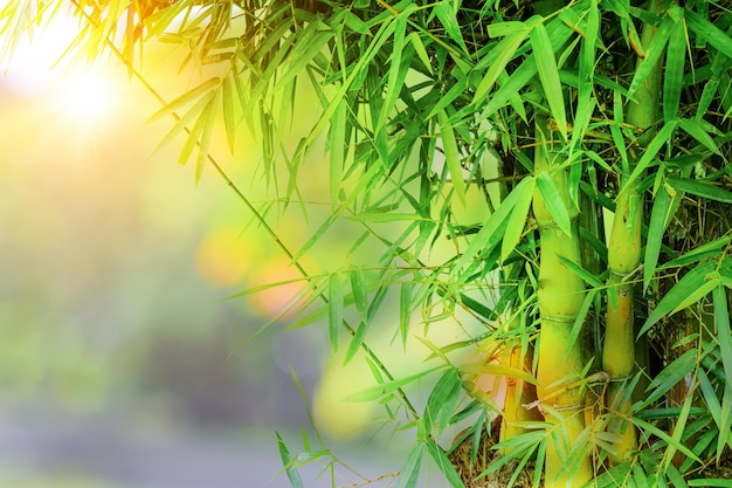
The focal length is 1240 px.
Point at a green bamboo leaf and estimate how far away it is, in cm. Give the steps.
Pixel: (395, 68)
Edges: (382, 128), (411, 5)
Size in pixels = sqrt((411 - 382)^2 + (128 - 5)^2) = 126 px
True size ≈ 17.6 cm
Distance = focal length * true size / size in pixels = 1240 * 17.6 / 126 = 173.2 cm
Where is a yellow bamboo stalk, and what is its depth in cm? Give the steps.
Pixel: (621, 315)
Edges: (616, 462), (628, 186)
Size in pixels = sqrt((628 - 616)^2 + (462 - 186)^2) = 276 px
True size ≈ 41.2 cm
Distance = focal length * true size / size in pixels = 1240 * 41.2 / 276 = 185.1 cm
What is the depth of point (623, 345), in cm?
186.5
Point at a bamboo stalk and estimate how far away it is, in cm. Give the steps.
Pixel: (517, 387)
Edges: (508, 453), (518, 317)
Size in pixels = sqrt((518 - 508)^2 + (453 - 317)^2) = 136 px
True size ≈ 22.4 cm
Distance = focal length * true size / size in pixels = 1240 * 22.4 / 136 = 204.2 cm
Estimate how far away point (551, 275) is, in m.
1.879
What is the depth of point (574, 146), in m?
1.753
